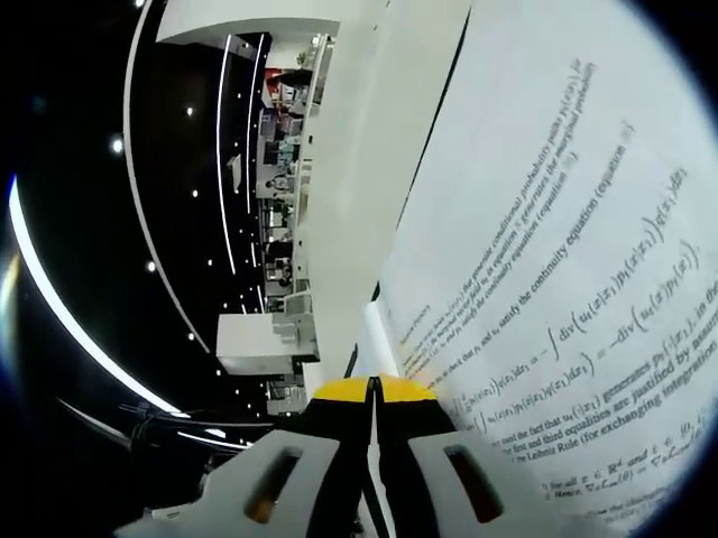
[request] Find the difference in distance from the camera, point x=242, y=112 versus point x=291, y=142. Use inches.
[reply] 73.5 inches
[request] Work out how much farther point x=349, y=268 lies from the camera than point x=362, y=219 does. Use inches.
[reply] 1.9 inches
[request] How much distance separates the camera from point x=327, y=121, in inches?
[reply] 17.2 inches
[request] what is distance of point x=550, y=185 to the camera
Use inches.
[reply] 1.5 inches
[request] Quick one: depth of point x=296, y=111, in inches?
[reply] 131.3 inches
